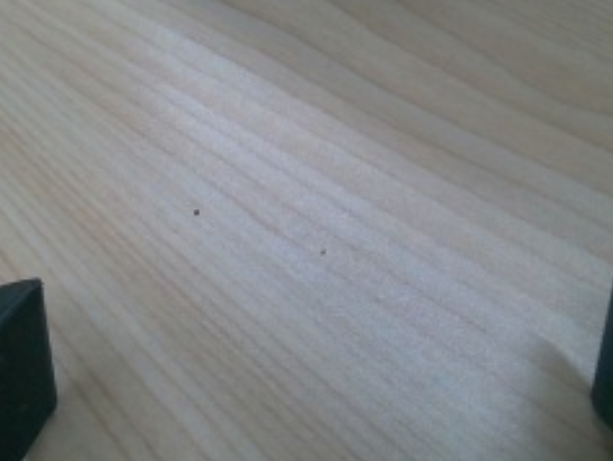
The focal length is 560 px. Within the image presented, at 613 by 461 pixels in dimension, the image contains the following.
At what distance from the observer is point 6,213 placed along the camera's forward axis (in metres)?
0.126

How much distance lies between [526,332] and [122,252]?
87 millimetres

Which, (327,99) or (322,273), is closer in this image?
(322,273)

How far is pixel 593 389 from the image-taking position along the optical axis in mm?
110

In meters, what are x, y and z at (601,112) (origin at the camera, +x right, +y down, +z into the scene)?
(0.075, -0.030, 0.150)

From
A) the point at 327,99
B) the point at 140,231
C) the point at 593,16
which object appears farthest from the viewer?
the point at 593,16

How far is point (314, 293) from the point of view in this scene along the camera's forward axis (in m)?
0.120

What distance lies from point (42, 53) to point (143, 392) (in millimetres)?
101

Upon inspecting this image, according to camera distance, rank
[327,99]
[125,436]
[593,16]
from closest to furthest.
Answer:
[125,436], [327,99], [593,16]

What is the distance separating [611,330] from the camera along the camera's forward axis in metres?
0.090

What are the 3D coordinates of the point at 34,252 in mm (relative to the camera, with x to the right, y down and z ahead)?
(-61, 5, 121)

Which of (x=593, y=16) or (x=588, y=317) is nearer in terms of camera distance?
(x=588, y=317)

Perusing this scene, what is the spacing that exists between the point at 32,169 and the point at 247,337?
6.8cm

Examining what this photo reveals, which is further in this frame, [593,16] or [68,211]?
[593,16]

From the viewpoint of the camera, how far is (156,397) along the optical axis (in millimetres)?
107

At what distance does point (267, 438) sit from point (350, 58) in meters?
0.102

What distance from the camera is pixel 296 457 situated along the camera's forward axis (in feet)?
0.338

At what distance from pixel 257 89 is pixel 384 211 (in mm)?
48

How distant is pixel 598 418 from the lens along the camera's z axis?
0.361 ft

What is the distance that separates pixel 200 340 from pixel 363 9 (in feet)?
0.355

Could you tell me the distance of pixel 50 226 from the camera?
12.5 centimetres

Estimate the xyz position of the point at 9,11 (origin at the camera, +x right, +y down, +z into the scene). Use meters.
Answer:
(-0.087, -0.064, 0.160)

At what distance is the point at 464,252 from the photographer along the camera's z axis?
0.416 feet
